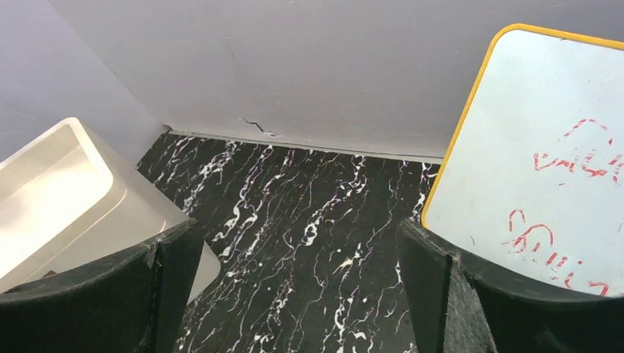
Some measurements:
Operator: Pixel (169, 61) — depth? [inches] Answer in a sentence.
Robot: Seen from the camera, pixel (169, 61) lies at a depth of 29.1 in.
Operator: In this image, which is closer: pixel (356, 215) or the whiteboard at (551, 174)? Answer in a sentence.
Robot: Of the whiteboard at (551, 174) and pixel (356, 215), the one nearer the lens is the whiteboard at (551, 174).
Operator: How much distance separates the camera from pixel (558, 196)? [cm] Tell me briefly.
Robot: The range from the camera to pixel (558, 196) is 35.0 cm.
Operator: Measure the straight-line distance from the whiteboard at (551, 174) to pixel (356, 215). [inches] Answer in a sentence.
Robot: The straight-line distance between the whiteboard at (551, 174) and pixel (356, 215) is 11.4 in.
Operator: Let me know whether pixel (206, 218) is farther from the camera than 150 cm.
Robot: No.
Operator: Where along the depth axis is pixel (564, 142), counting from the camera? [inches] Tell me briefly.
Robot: Pixel (564, 142) lies at roughly 13.4 in from the camera.
